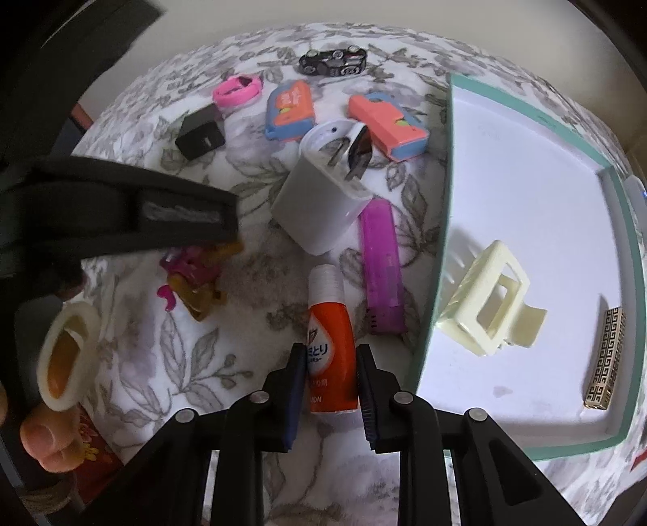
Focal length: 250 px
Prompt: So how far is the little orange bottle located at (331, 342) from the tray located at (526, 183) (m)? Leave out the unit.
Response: 0.198

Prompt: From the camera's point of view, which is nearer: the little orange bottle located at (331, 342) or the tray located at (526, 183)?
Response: little orange bottle

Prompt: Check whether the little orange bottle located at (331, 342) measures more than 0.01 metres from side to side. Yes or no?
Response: yes

